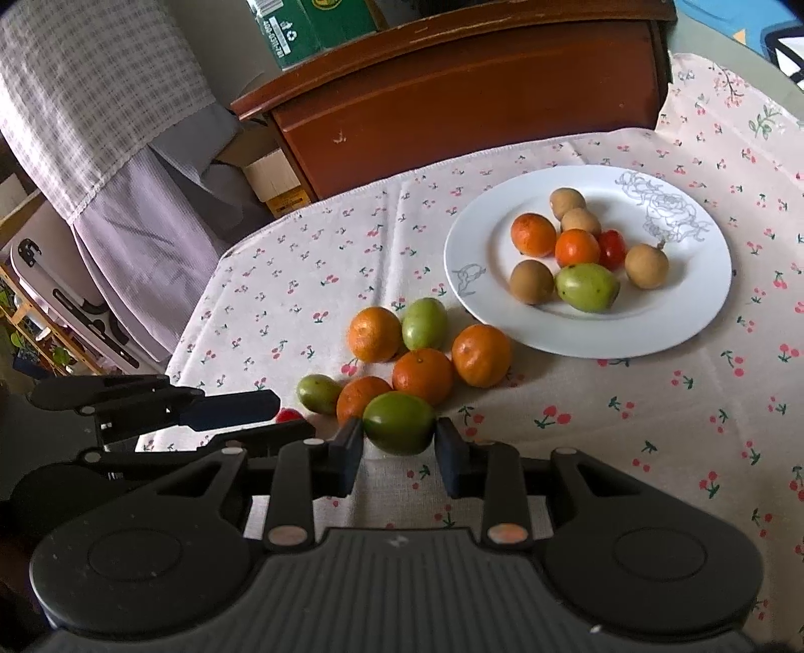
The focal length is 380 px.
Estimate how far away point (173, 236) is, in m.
0.523
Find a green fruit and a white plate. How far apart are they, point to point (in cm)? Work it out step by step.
Green fruit: at (397, 420), depth ~ 13.8 cm
White plate: at (637, 205), depth ~ 23.5 cm
Difference in the image plane ~ 23.2 cm
Depth difference = 23.5 - 13.8 = 9.7 cm
Total distance = sqrt(difference in the image plane**2 + depth difference**2) = sqrt(23.2**2 + 9.7**2) = 25.1 cm
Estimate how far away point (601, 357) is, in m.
0.167
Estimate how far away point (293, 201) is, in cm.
58.2
